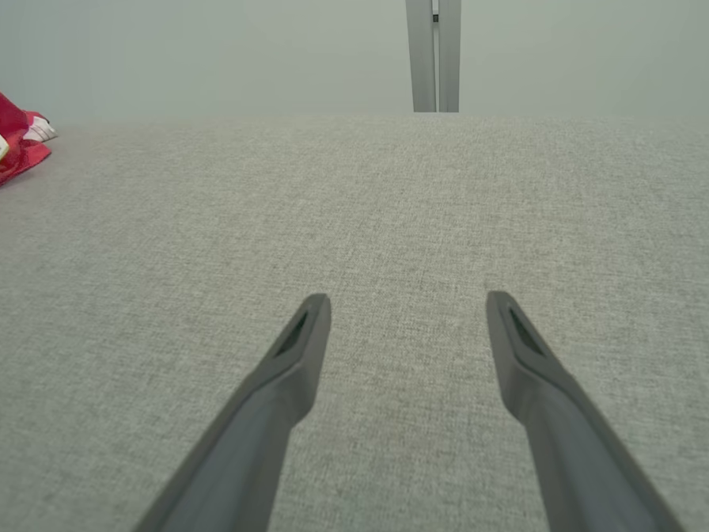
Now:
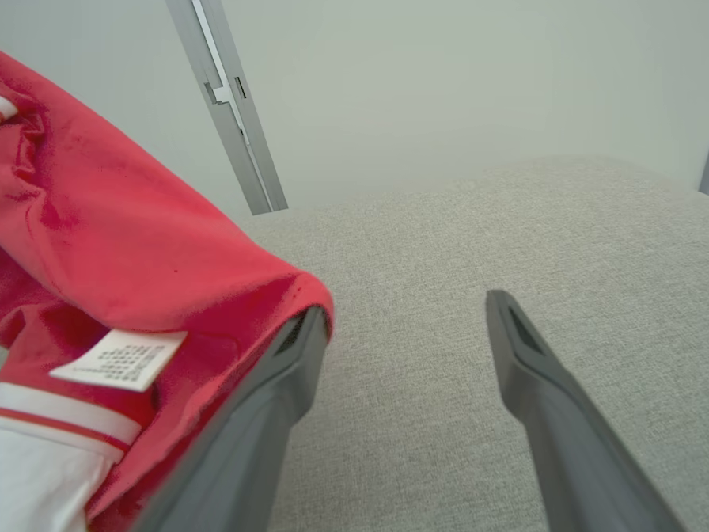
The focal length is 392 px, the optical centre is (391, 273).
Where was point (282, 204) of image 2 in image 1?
[452, 106]
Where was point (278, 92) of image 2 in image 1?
out of view
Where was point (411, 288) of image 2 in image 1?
out of view
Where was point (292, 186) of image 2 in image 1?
[473, 86]
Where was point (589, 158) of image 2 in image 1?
out of view
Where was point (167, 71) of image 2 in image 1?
out of view
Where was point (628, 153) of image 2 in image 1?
out of view
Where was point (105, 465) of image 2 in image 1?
out of view
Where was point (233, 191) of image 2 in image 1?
[400, 76]
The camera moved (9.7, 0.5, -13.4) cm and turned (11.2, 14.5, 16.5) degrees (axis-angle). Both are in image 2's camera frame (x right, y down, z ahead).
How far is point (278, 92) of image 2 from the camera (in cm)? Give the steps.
Match in image 1: out of view, so can't triangulate
Estimated depth ≈ 69.3 cm
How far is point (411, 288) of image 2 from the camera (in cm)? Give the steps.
Match in image 1: out of view, so can't triangulate
Estimated depth ≈ 29.9 cm
